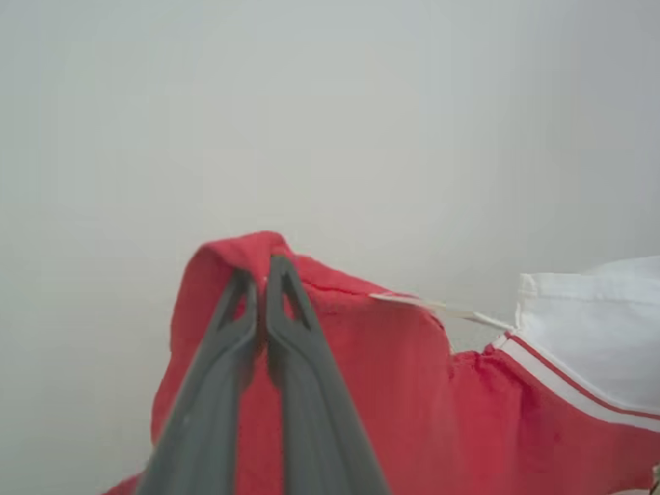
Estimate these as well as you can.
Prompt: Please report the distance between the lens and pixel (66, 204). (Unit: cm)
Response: 31.9 cm

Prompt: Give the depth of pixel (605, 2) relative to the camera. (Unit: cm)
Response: 51.0 cm

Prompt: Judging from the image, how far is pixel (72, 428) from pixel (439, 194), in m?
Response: 0.446 m

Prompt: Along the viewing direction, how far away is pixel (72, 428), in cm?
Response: 33.7 cm

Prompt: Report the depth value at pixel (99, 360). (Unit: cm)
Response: 36.3 cm

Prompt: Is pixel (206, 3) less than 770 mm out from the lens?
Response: yes

